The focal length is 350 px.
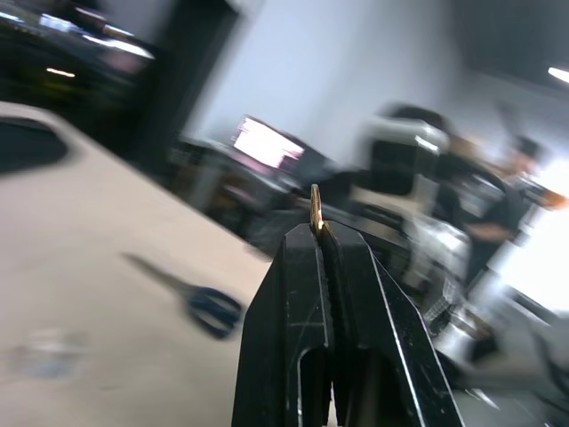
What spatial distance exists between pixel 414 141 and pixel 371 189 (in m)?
0.043

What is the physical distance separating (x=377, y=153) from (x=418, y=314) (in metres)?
0.169

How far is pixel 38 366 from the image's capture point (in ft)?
0.839

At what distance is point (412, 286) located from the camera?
197 millimetres

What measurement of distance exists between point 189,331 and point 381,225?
0.266 meters

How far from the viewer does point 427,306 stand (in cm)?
20.2

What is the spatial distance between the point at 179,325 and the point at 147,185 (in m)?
0.403

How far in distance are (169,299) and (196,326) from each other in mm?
47

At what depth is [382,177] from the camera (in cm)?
22.2

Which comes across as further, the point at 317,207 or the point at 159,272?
the point at 159,272

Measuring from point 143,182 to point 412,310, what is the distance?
2.334ft

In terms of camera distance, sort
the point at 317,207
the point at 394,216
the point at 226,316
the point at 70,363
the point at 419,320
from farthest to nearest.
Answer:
the point at 226,316 > the point at 70,363 > the point at 394,216 > the point at 317,207 > the point at 419,320

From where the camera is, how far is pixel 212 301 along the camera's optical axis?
0.437 meters

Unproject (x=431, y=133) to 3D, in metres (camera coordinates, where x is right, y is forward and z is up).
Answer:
(0.083, 0.201, 0.046)

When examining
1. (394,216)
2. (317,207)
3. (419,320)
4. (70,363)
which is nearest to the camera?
(419,320)

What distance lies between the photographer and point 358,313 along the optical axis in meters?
0.061

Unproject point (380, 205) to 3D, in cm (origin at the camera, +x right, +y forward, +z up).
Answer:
(6.0, 22.4, 0.5)

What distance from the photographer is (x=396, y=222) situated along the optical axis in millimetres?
206

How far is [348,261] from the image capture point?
0.231 feet

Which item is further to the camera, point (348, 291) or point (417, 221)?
point (417, 221)

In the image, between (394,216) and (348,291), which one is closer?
(348,291)

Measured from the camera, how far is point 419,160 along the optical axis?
0.205m

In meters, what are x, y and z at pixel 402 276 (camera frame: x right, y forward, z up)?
(0.065, 0.197, -0.035)
